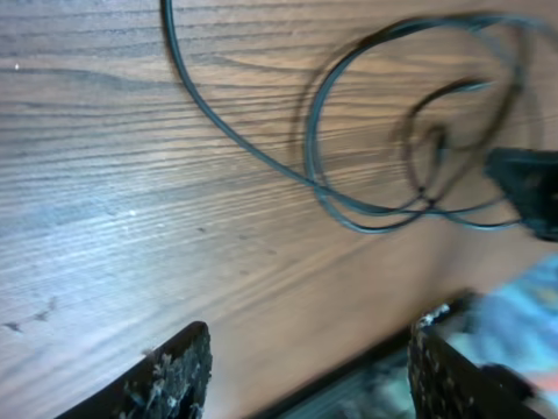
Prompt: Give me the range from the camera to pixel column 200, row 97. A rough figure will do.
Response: It's about 8 in away.

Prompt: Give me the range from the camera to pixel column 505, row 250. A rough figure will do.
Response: It's about 24 in away.

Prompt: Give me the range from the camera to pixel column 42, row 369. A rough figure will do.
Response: It's about 9 in away.

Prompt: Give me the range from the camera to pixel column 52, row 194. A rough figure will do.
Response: It's about 8 in away.

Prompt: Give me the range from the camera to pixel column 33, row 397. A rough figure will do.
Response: It's about 10 in away.

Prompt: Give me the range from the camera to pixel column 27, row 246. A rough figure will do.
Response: It's about 8 in away.

